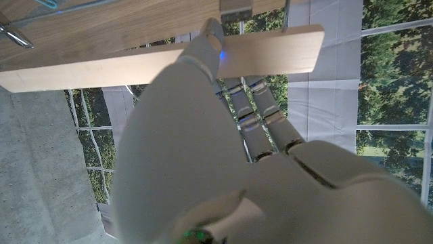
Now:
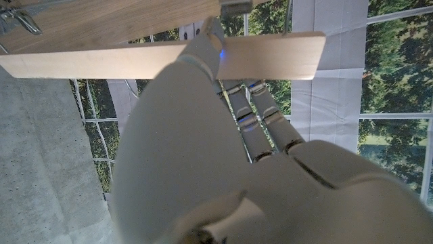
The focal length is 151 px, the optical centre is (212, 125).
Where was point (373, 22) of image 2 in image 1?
[368, 34]
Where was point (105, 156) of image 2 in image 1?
[99, 165]
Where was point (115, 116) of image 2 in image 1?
[110, 124]
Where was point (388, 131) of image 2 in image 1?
[385, 143]
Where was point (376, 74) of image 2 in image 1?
[372, 86]
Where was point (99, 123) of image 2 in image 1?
[93, 131]
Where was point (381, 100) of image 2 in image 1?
[377, 111]
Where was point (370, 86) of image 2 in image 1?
[366, 97]
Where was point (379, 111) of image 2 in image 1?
[376, 122]
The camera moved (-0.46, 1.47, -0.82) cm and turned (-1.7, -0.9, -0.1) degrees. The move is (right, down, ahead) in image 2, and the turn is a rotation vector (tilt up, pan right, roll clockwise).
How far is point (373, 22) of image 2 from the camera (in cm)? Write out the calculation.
Same point in image 1: (368, 34)
Lens distortion: small, but non-square pixels can throw off triangulation
Depth by eye ~ 33.4 cm
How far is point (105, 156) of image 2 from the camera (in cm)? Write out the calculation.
Same point in image 1: (99, 165)
Lens distortion: small
Without the rotation = (99, 165) rotated by (1.7, 0.9, 0.1) degrees = (103, 160)
Shift in y = 160 - 156 = 4 px, too small to triangulate
Depth by eye ~ 78.7 cm
